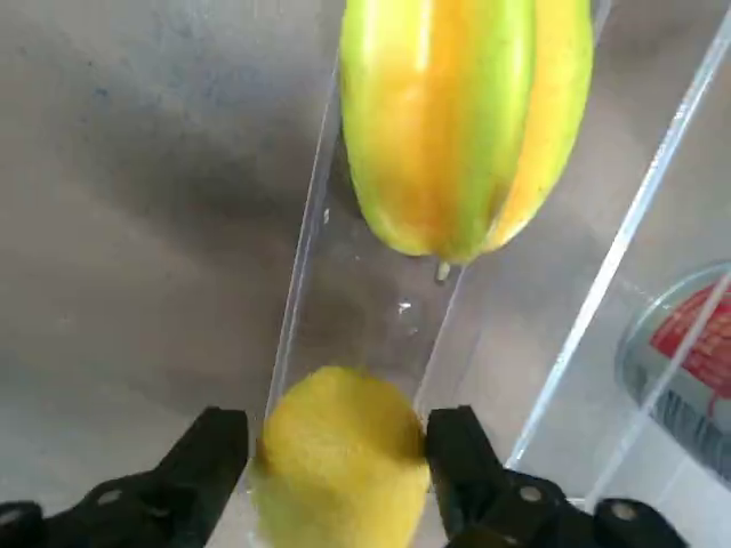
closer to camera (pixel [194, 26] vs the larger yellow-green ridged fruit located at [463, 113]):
The larger yellow-green ridged fruit located at [463, 113].
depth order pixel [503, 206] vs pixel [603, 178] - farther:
Pixel [603, 178].
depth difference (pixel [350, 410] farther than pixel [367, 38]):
2.5 cm.
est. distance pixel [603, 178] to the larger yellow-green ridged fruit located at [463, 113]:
11.4 cm.
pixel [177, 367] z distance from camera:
19.1 cm.
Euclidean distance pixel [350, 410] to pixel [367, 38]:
10.2 cm.
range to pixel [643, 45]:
16.8 cm.
